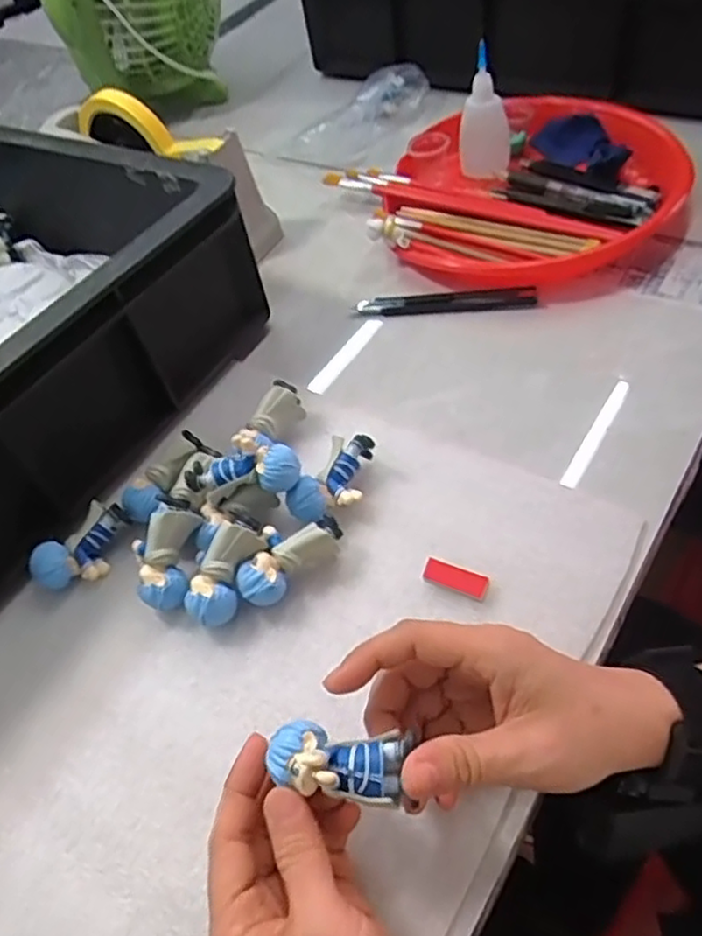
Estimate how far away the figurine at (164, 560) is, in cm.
37.4
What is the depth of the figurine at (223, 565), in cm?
36.3
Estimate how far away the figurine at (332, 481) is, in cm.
40.5
